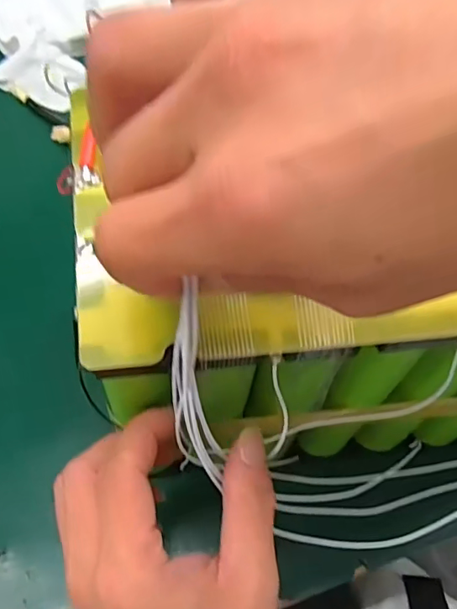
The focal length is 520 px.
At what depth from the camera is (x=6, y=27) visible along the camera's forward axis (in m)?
0.471

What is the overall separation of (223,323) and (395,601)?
35.6 cm

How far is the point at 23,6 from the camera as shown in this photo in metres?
0.478

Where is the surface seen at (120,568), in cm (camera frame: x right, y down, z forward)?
(-3.7, 9.1, 15.8)

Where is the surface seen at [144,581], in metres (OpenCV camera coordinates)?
(-0.029, 0.096, 0.158)

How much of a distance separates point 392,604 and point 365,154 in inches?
16.70

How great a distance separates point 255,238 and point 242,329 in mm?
80

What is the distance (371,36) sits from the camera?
112 mm

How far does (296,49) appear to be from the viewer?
11.6 centimetres

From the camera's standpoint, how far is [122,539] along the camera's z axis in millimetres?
165

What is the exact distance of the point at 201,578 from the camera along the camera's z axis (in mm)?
171

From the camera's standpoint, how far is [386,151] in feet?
0.359

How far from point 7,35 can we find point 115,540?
1.430 feet

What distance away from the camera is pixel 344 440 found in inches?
12.13

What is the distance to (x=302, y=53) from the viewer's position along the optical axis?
4.52 inches

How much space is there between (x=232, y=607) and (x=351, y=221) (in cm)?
13.8

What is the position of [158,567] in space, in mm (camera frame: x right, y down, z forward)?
(-25, 93, 164)
